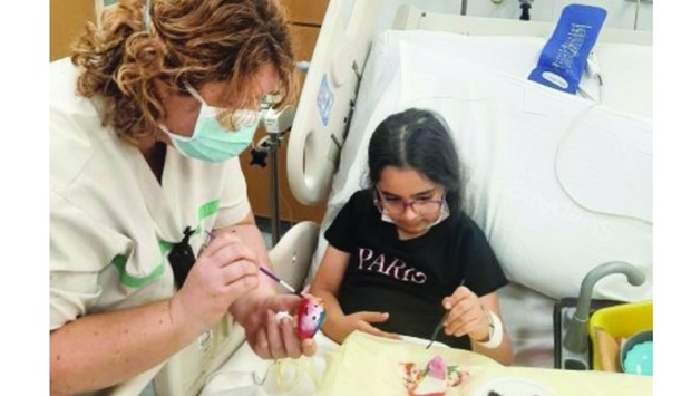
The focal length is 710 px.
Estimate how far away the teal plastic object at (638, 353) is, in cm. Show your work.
Edges: (642, 331), (642, 375)
Actual size ≈ 7.4 cm
Size in the image = 375 - 331 = 44 px
Depth = focal length × actual size / size in the image = 710 × 7.4 / 44 = 119.4 cm
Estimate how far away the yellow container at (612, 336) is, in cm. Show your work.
Edges: (619, 304), (619, 372)
Actual size ≈ 12.4 cm
Size in the image = 372 - 304 = 68 px
Depth = focal length × actual size / size in the image = 710 × 12.4 / 68 = 129.5 cm
